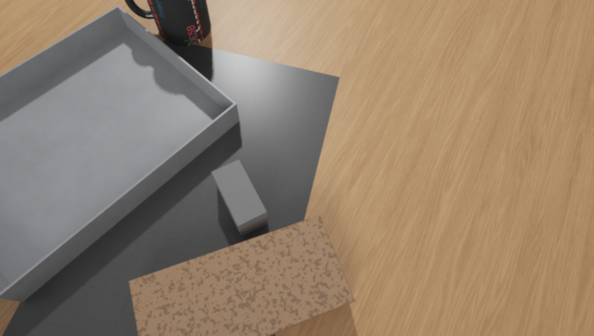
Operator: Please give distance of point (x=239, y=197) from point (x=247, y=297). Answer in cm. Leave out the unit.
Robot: 9.4
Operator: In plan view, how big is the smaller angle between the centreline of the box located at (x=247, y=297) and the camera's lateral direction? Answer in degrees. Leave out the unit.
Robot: 20
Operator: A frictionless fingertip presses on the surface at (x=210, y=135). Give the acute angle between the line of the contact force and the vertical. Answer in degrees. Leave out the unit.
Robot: 90
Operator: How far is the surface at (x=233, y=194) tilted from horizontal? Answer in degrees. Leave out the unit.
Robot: 0
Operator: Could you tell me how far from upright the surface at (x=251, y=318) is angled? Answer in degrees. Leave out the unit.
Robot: 90
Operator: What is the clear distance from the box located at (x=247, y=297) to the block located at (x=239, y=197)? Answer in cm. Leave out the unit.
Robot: 1.3
